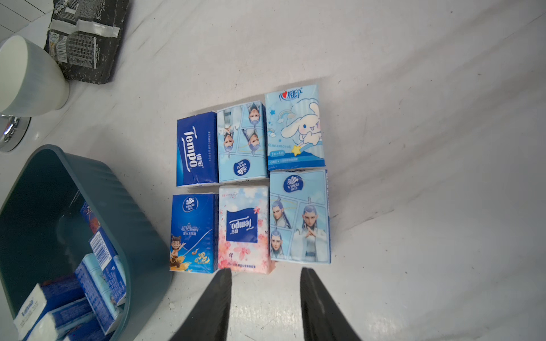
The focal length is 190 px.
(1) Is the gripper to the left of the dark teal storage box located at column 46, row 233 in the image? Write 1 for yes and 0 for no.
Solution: 0
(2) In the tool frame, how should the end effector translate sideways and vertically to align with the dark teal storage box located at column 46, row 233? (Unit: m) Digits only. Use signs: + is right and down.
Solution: [-0.325, 0.117]
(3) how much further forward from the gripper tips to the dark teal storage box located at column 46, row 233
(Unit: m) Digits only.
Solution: 0.148
